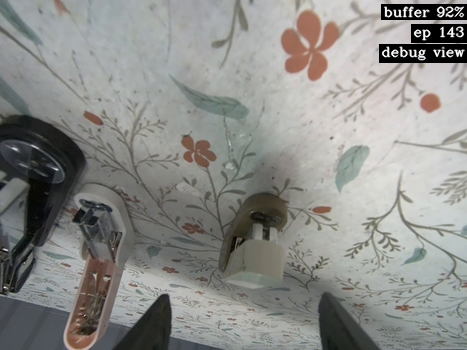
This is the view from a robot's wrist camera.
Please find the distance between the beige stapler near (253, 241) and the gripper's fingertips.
~2.8 cm

